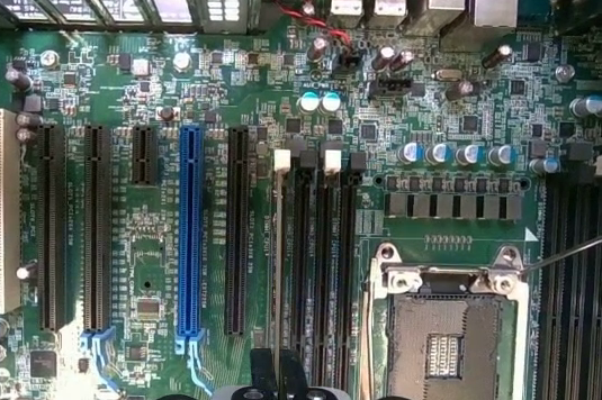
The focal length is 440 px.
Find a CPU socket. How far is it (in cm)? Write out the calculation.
Location: (445, 346)
Opposite edges: (360, 337), (527, 342)
Size in the image = √((527 - 360)² + (342 - 337)²) = 167 px
Real size ≈ 7.8 cm
Depth = focal length · real size / size in the image = 440 · 7.8 / 167 = 20.6 cm
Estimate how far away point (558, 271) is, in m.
0.199
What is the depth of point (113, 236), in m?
0.199
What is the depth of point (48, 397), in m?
0.202
